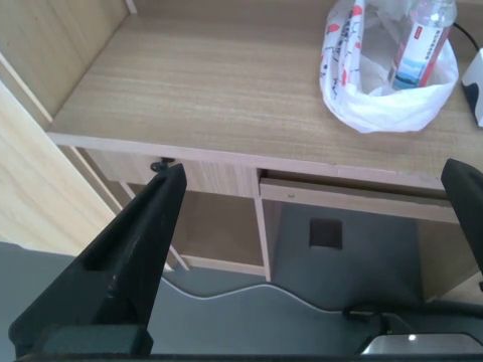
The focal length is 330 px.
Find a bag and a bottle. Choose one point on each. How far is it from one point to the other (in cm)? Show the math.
Bag: pixel (374, 109), depth ≈ 43.5 cm
Bottle: pixel (430, 18), depth ≈ 39.8 cm
Gap in the image plane ≈ 11.6 cm
Depth gap = 43.5 - 39.8 = 3.7 cm
Total distance = sqrt(gap in the image plane^2 + depth gap^2) = sqrt(11.6^2 + 3.7^2) = 12.2 cm
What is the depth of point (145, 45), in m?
0.61
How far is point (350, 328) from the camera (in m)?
1.01
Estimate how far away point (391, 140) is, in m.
0.49
